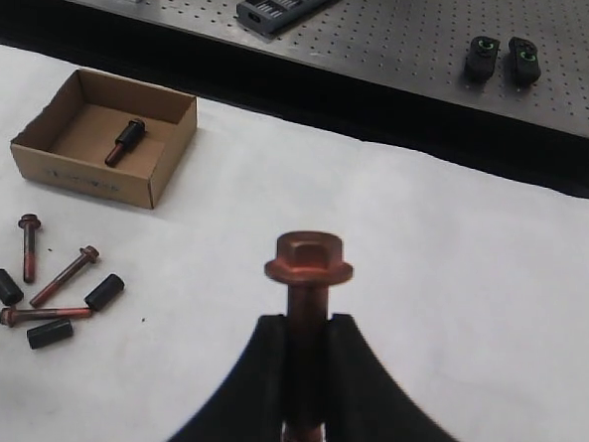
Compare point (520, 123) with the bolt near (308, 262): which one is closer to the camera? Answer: The bolt near (308, 262).
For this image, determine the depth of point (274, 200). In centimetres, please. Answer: 56.9 cm.
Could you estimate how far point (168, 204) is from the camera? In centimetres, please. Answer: 54.7 cm.
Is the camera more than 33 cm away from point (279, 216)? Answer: Yes.
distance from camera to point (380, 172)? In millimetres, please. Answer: 617 mm.
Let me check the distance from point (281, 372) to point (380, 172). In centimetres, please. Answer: 55.2 cm.
